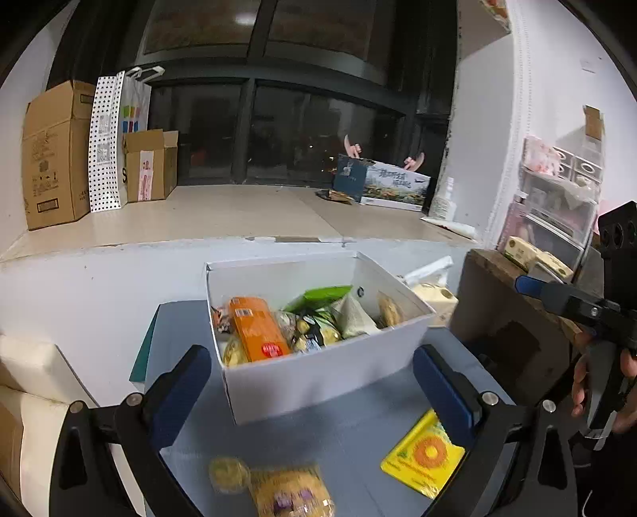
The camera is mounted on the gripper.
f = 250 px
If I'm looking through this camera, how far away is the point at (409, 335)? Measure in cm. Roughly 30.9 cm from the viewpoint.
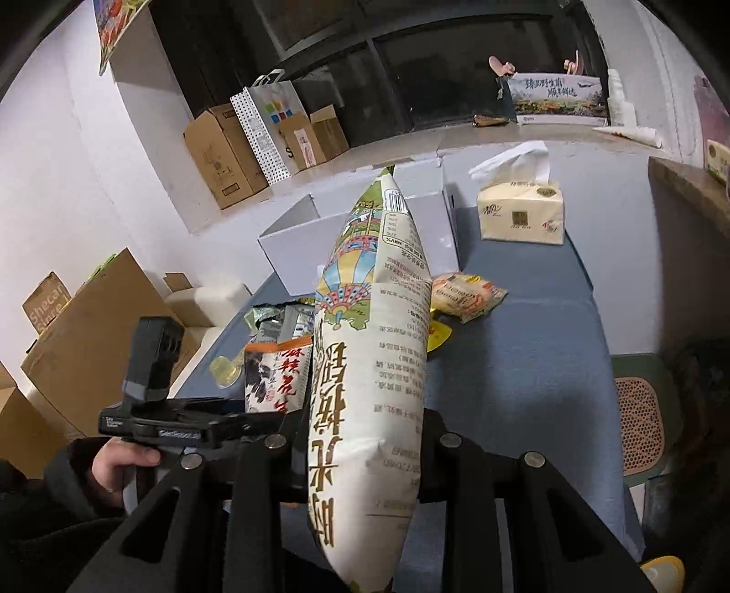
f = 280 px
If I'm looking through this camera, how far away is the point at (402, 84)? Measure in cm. Roughly 77.2 cm from the viewpoint.
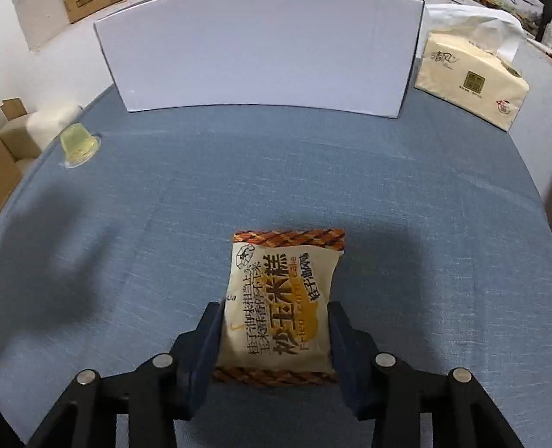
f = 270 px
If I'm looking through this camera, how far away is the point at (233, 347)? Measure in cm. Roughly 10.1 cm from the viewpoint.
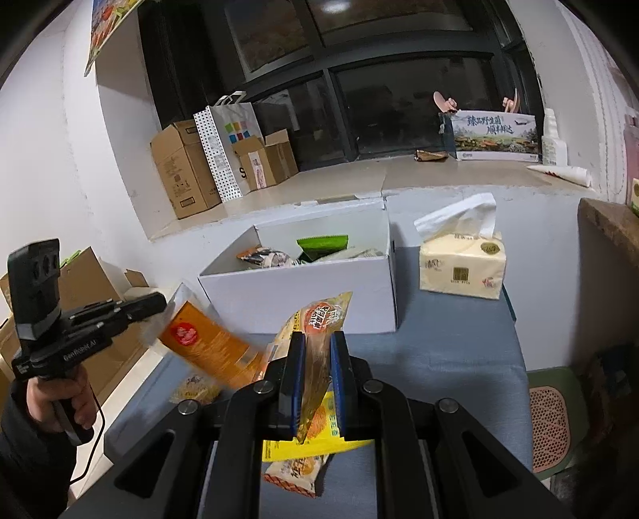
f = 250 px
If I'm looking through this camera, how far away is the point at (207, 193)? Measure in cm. Roughly 86.2 cm from the viewpoint.
